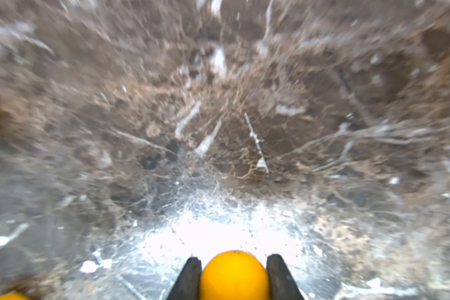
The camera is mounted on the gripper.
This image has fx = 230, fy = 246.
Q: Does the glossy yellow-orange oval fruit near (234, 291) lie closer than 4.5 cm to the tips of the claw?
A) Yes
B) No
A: A)
